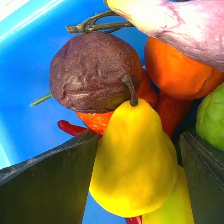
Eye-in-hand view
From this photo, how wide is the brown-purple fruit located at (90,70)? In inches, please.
2.2 in.
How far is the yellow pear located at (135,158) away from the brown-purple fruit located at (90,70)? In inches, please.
2.2 in.
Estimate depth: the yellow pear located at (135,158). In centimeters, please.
11.7 cm.
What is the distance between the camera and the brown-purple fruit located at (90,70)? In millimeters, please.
112 mm.
